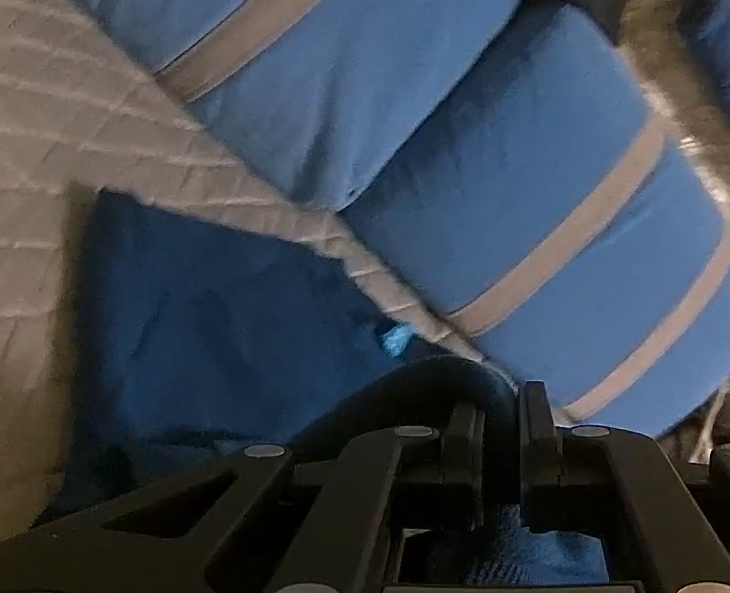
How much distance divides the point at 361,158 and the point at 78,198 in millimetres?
277

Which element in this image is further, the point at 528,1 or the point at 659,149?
the point at 659,149

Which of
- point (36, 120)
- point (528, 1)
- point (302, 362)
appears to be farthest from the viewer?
point (528, 1)

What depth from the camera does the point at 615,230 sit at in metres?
0.699

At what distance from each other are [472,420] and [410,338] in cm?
48.4

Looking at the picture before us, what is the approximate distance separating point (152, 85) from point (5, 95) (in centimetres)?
16.8

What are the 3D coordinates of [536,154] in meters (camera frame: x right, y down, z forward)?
(0.164, -0.137, 0.641)

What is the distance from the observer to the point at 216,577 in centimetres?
7.1

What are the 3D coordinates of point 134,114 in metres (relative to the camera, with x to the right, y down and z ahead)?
(-0.183, -0.135, 0.499)

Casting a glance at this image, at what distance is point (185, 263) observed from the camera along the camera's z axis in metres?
0.432

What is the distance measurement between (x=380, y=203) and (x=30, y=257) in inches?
14.63

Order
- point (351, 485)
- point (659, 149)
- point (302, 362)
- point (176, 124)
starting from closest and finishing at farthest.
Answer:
point (351, 485), point (302, 362), point (176, 124), point (659, 149)

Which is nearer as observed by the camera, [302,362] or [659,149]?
[302,362]

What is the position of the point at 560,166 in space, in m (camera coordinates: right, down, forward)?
(0.192, -0.129, 0.652)

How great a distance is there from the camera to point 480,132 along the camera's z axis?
0.623m

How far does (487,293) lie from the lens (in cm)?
70.4

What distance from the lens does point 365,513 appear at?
0.080 meters

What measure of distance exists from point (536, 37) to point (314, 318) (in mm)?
343

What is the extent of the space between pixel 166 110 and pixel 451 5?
26.2cm

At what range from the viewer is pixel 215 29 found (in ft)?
1.658

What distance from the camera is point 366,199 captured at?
64.9cm

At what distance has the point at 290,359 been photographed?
46.0 centimetres

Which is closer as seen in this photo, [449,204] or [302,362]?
[302,362]
